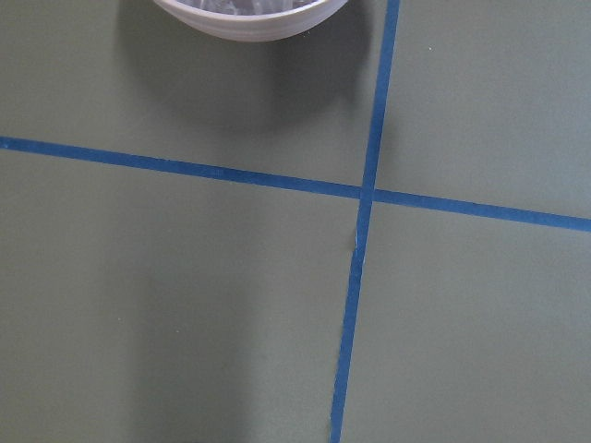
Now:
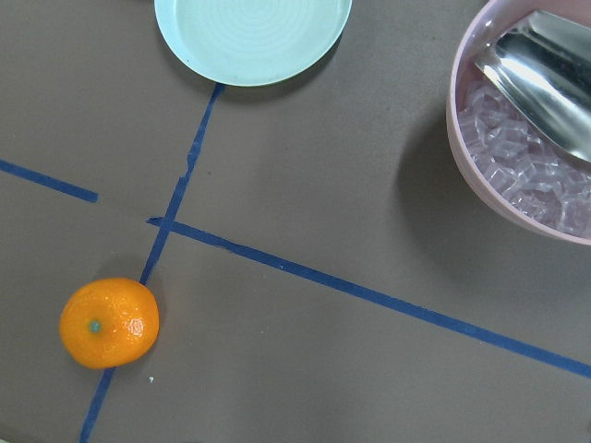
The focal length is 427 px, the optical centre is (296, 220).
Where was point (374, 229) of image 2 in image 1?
[101, 85]
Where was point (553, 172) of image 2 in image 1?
out of view
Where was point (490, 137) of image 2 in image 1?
out of view
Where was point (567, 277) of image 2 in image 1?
[309, 99]
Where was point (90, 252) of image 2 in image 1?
out of view
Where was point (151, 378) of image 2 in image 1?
out of view
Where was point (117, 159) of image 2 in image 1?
out of view
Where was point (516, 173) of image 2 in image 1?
out of view
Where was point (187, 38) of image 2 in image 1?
out of view
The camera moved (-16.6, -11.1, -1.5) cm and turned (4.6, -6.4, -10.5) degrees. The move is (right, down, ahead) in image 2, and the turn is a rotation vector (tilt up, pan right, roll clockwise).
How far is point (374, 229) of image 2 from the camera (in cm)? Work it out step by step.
Same point in image 1: (101, 85)
Lens distortion: small
Corrected for the turn = (101, 85) rotated by (-4.6, 6.4, 10.5) degrees = (182, 99)
Shift in x = 182 - 374 = -192 px
Pixels from centre = 182 - 296 = -114 px
Depth = (focal length * move right - pixels from centre * move ahead) / shift = (427 * (-16.6) - (-114) * (-1.5)) / (-192) = (-7088.2 - 171) / (-192) = -7259.2 / (-192) = 37.8 cm
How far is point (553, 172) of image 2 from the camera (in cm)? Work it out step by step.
Same point in image 1: out of view, so can't triangulate
Depth ~ 32.3 cm
